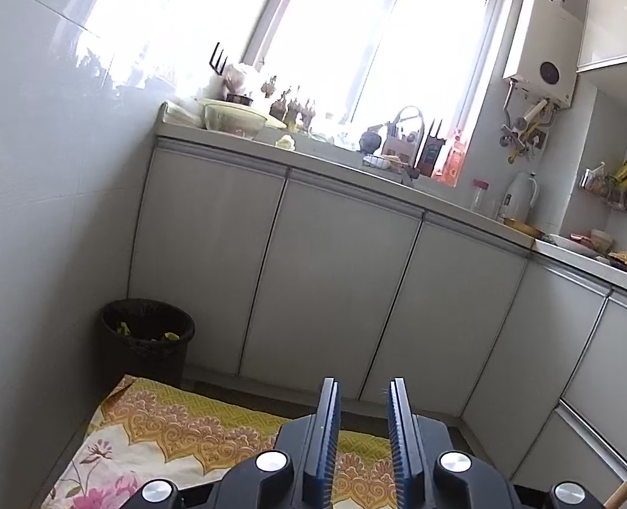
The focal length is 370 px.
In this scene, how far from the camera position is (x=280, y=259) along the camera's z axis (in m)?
1.055

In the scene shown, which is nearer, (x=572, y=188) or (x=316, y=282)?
(x=316, y=282)

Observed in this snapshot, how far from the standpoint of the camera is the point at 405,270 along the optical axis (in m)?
1.077

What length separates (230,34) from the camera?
49.54 inches

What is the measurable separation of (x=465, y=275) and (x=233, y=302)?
70.8 centimetres

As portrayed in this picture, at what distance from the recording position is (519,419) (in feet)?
2.931

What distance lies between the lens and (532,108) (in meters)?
1.445

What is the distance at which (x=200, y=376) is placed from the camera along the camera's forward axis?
44.17 inches

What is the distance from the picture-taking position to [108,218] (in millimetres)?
826

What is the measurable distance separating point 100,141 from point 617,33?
5.744 ft

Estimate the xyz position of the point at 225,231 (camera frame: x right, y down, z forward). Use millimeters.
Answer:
(-246, -67, 1031)

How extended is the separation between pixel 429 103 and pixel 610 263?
1077 millimetres

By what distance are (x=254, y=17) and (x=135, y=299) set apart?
1.300 meters

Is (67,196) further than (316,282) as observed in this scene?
No

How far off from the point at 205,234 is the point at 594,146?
1569 mm

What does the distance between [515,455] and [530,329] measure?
390 mm

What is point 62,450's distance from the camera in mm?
656

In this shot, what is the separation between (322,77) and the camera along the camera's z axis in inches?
63.07

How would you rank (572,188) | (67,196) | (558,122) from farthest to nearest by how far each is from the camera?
(558,122)
(572,188)
(67,196)

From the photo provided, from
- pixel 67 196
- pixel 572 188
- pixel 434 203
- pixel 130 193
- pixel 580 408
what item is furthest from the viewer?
pixel 572 188

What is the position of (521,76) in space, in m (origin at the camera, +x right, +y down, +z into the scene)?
(0.877, -0.826, 1.338)

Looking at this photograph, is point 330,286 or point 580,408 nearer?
point 580,408

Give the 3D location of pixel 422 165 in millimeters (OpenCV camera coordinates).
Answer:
(466, -397, 1557)
